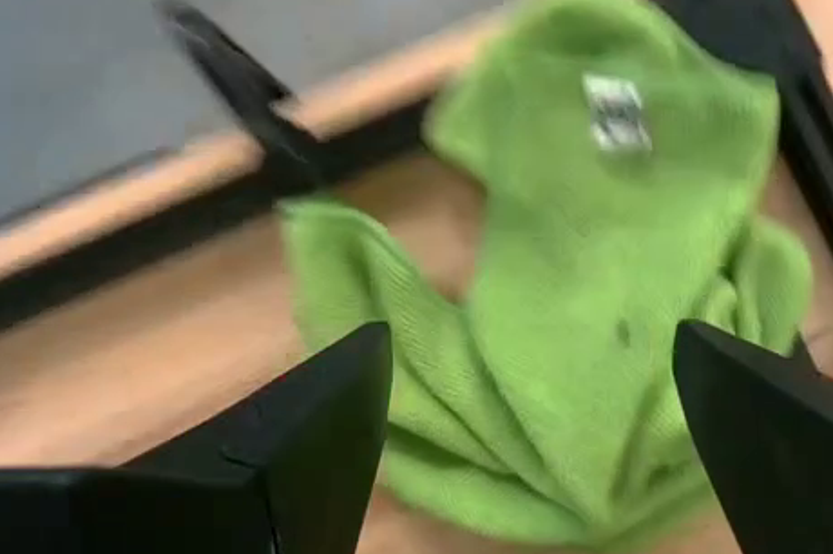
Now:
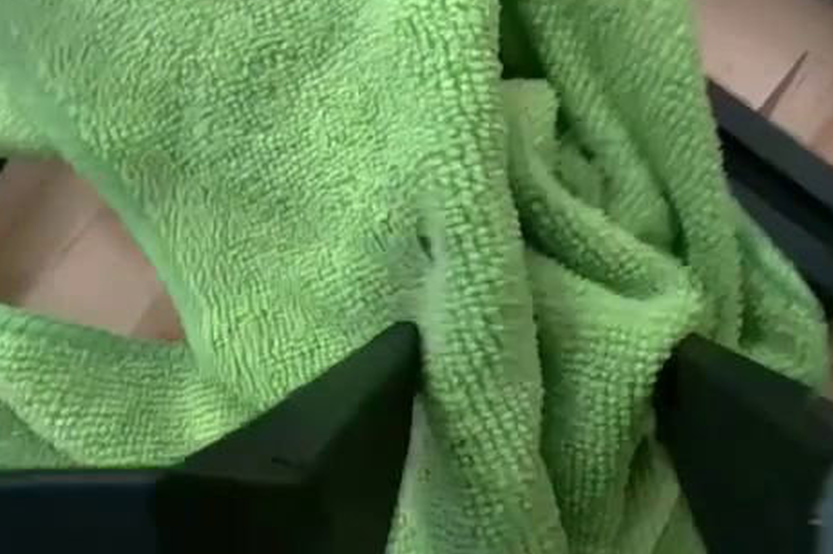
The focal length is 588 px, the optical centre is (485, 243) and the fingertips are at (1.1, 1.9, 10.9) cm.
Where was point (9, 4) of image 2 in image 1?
[517, 123]
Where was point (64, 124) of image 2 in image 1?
[503, 178]
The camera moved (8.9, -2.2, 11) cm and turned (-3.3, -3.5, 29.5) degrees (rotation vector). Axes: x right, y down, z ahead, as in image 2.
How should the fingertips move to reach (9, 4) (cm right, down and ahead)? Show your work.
Same point in image 1: (517, 123)
Lens distortion: small
Without the rotation = (517, 123) rotated by (3.3, 3.5, -29.5) degrees = (479, 79)
Disparity in x = 479 - 9 = 470 px
Pixels from centre = 479 - 485 = -6 px
Depth = (focal length * move right - pixels from centre * move ahead) / disparity = (588 * 8.9 - (-6) * 11) / 470 = (5233.2 - (-66)) / 470 = 5299.2 / 470 = 11.3 cm
Right of the camera ~ -9.3 cm
Down from the camera ~ -4.7 cm
Offset = (right, down, depth) - fingertips = (-9.3, -4.7, 11.3) - (1.1, 1.9, 10.9) = (-10.4, -6.6, 0.4) cm
If I closed now, would that point be between the fingertips? no
